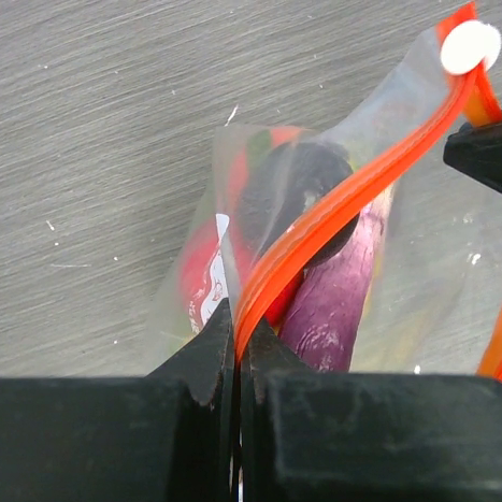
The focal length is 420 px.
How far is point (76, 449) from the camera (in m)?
0.031
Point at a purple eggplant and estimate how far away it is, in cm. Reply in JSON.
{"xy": [325, 312], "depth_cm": 22.4}
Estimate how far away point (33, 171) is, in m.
0.376
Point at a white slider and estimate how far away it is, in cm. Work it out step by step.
Location: (473, 43)
Edge pixels: (465, 21), (474, 66)
Span in pixels = sqrt((474 - 465)**2 + (66 - 21)**2) = 46 px
Actual span ~ 1.4 cm
Distance from the camera = focal length * actual span / span in pixels = 420 * 1.4 / 46 = 12.8 cm
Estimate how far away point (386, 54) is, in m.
0.361
